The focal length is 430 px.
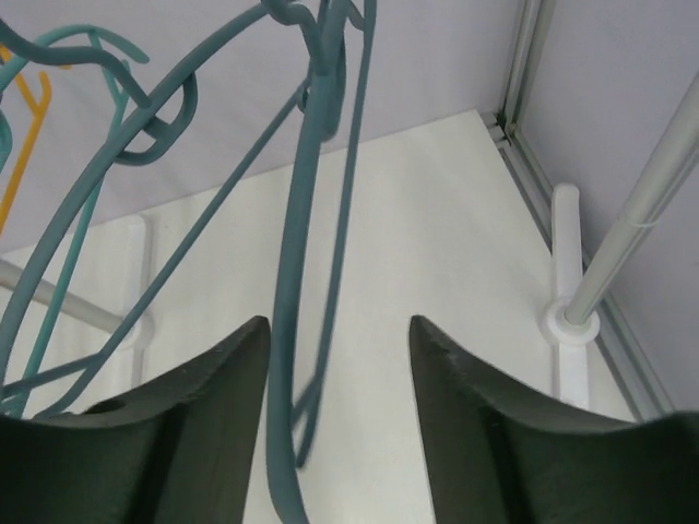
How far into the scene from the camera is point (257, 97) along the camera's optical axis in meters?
0.550

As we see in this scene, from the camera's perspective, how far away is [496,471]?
0.066m

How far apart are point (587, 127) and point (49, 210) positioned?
74.7 cm

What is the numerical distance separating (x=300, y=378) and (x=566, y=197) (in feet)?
1.347

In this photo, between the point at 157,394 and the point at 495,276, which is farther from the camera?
the point at 495,276

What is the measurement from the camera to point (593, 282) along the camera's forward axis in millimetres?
367

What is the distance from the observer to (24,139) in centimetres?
52.1

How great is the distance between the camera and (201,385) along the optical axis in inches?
3.37

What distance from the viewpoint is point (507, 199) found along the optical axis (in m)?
0.589

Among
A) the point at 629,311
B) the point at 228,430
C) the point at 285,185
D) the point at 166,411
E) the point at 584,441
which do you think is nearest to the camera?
the point at 584,441

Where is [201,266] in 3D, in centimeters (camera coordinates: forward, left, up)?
(62.4, 21.6, -0.2)

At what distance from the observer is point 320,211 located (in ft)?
2.067

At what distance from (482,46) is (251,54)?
30.0 centimetres

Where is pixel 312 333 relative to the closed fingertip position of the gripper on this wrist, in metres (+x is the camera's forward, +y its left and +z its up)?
(0.404, 0.043, -0.068)

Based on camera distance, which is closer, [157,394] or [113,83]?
[157,394]

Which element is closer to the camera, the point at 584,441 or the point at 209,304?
the point at 584,441

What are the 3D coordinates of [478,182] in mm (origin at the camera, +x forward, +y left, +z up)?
(607, -184, 117)

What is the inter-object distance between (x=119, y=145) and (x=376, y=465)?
1.363 feet

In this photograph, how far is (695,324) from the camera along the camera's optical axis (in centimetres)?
41.5

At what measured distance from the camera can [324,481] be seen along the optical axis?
1.561 feet

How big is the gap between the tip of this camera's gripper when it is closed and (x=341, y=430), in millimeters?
387

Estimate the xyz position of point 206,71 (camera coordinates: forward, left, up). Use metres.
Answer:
(0.500, 0.168, 0.229)

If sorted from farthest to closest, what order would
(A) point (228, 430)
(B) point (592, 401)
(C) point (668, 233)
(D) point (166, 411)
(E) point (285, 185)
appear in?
1. (E) point (285, 185)
2. (B) point (592, 401)
3. (C) point (668, 233)
4. (A) point (228, 430)
5. (D) point (166, 411)

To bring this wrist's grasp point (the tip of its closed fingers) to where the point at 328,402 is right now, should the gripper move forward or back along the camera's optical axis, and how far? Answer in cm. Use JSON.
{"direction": "forward", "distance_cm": 36.3}

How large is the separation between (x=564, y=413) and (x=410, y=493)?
1.468 ft

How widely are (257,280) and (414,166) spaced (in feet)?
0.931

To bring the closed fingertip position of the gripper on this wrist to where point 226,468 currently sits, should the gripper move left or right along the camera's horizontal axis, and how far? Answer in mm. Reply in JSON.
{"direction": "left", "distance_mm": 24}
